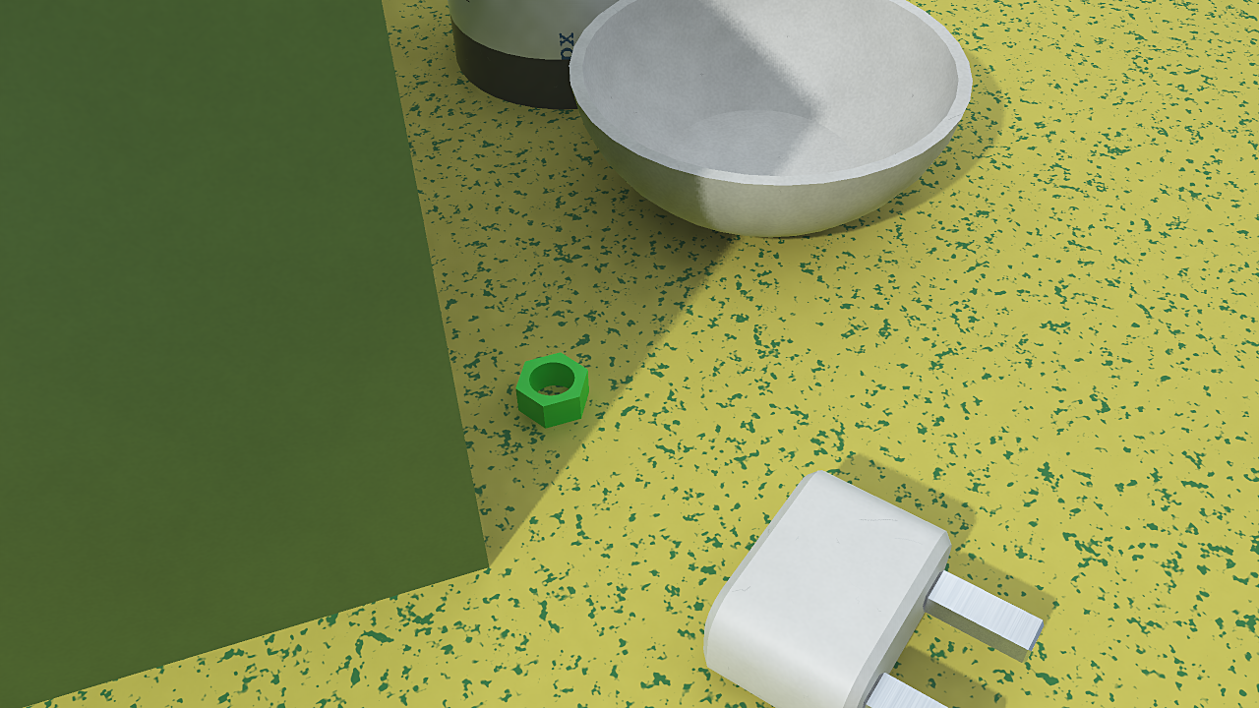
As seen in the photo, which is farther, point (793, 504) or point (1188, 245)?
point (1188, 245)

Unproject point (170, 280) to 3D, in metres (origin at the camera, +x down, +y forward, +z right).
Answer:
(-0.009, 0.138, -0.056)

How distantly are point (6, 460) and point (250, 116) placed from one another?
60 millimetres

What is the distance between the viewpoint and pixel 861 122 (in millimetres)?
281

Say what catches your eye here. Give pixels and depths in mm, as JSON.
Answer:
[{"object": "bowl", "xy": [769, 106], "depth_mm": 292}, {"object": "nut", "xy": [550, 376], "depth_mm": 229}]

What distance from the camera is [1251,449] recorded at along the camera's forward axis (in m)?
0.216

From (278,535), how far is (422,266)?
0.180 feet

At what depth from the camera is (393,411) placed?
166mm

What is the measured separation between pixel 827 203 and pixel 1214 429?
3.41 inches

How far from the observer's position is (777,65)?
0.292 meters

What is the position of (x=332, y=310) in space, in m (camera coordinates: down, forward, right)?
(-0.006, 0.150, -0.039)

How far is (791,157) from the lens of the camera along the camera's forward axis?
0.277 metres

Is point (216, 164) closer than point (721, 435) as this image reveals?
Yes

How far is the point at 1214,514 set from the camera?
0.206 meters

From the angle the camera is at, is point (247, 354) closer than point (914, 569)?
Yes

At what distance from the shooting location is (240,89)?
12.4cm

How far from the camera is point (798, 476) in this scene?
0.702 ft

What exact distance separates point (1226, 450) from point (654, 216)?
0.130m
